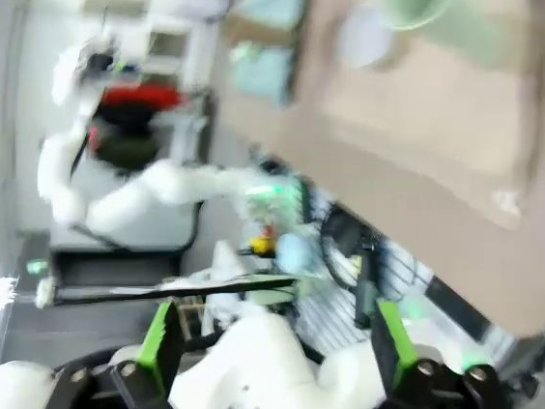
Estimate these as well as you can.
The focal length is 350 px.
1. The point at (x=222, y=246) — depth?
About 1503 mm from the camera.
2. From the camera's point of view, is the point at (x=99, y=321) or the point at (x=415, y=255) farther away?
The point at (x=99, y=321), by depth.
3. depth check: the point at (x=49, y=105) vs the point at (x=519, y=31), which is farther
The point at (x=49, y=105) is the farther one.
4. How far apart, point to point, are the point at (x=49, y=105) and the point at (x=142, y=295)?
Approximately 3884 mm.
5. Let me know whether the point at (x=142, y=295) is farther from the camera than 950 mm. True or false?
False.
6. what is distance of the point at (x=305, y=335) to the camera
About 1005 mm from the camera.
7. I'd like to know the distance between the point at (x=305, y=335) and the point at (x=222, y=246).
Roughly 628 mm.
